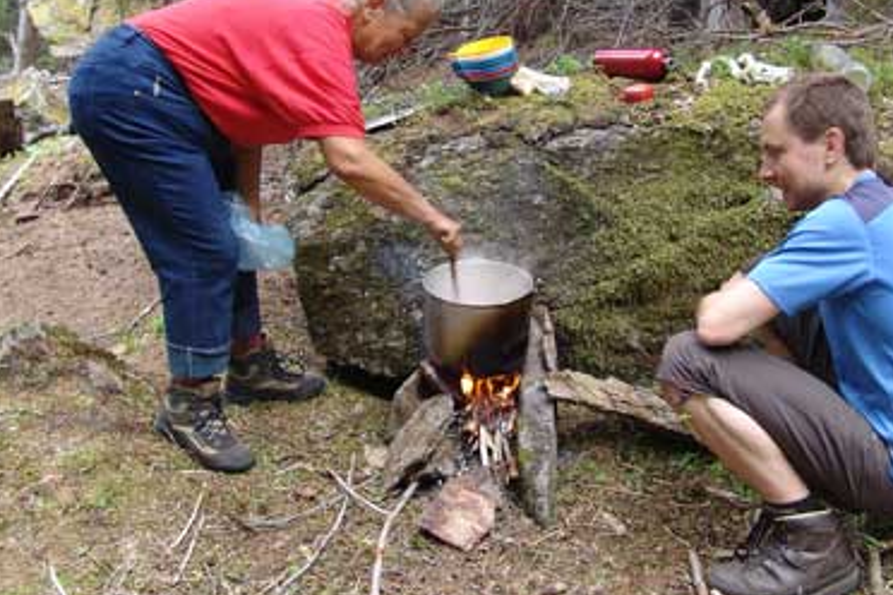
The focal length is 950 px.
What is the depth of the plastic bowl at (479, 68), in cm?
368.8
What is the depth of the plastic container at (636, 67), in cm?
386.9
